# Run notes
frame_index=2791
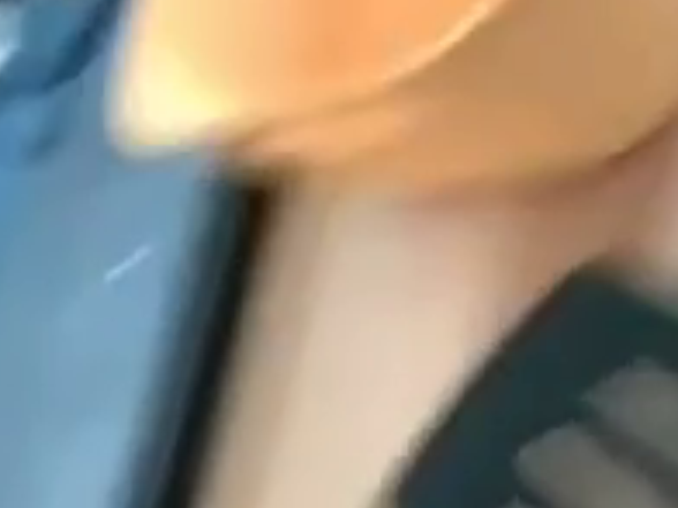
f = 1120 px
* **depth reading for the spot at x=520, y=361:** 0.23 m
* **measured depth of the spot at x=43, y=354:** 2.24 m
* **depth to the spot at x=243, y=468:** 0.35 m
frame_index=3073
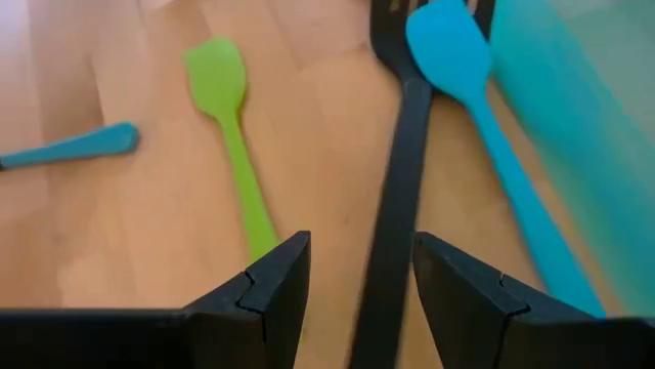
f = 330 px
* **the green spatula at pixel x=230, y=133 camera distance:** 0.21 m
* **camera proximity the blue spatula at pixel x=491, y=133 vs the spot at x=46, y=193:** the blue spatula at pixel x=491, y=133
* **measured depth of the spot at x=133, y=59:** 0.25 m
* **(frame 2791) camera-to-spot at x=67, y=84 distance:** 2.49 m
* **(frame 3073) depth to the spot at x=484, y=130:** 0.17 m
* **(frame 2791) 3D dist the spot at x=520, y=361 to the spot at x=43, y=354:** 2.12 m
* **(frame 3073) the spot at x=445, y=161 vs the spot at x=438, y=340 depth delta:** 0.10 m
